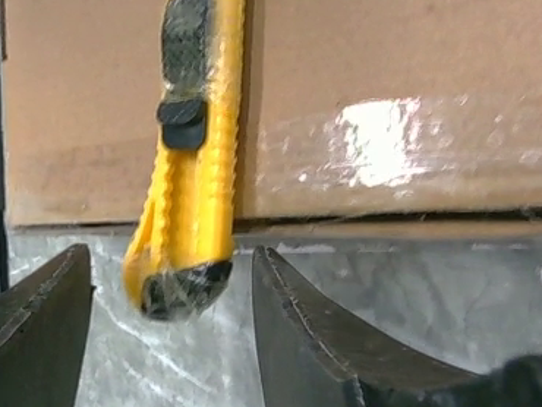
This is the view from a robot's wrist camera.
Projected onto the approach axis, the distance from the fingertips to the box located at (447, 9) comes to 2.3cm.
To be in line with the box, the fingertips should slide 5.8cm right.
